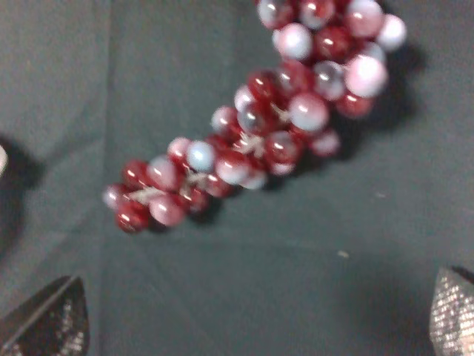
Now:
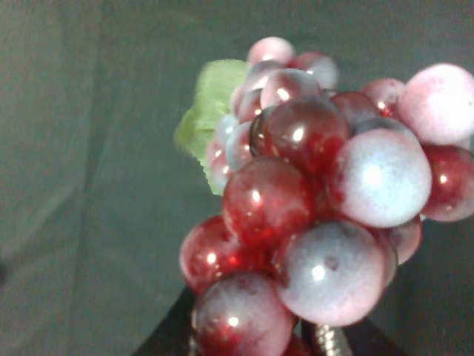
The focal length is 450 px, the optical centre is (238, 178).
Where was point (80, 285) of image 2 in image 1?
[109, 176]
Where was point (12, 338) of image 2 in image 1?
[52, 228]
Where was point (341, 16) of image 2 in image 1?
out of view
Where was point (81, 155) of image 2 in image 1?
[103, 55]
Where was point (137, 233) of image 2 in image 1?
[157, 126]
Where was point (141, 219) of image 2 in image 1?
[160, 113]
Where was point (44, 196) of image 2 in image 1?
[74, 95]
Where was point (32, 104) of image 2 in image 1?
[60, 11]
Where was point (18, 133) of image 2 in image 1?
[48, 39]
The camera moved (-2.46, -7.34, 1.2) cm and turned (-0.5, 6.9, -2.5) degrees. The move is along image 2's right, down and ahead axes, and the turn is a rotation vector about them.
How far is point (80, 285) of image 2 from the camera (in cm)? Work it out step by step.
Same point in image 1: (109, 176)
Lens distortion: small
Without the rotation = (109, 176) rotated by (0.5, -6.9, 2.5) degrees = (48, 165)
Shift in y = 165 - 285 = -120 px
Pixels from centre = 165 - 178 = -13 px
Depth = (focal length * move down - pixels from centre * move ahead) / shift = (450 * (-7.34) - (-13) * 1.2) / (-120) = (-3303 - (-15.6)) / (-120) = -3287.4 / (-120) = 27.4 cm
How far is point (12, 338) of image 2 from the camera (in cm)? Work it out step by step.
Same point in image 1: (52, 228)
Lens distortion: small
Without the rotation = (52, 228) rotated by (0.5, -6.9, 2.5) degrees = (-17, 217)
Shift in y = 217 - 338 = -121 px
Pixels from centre = 217 - 178 = 39 px
Depth = (focal length * move down - pixels from centre * move ahead) / shift = (450 * (-7.34) - 39 * 1.2) / (-121) = (-3303 - 46.8) / (-121) = -3349.8 / (-121) = 27.7 cm
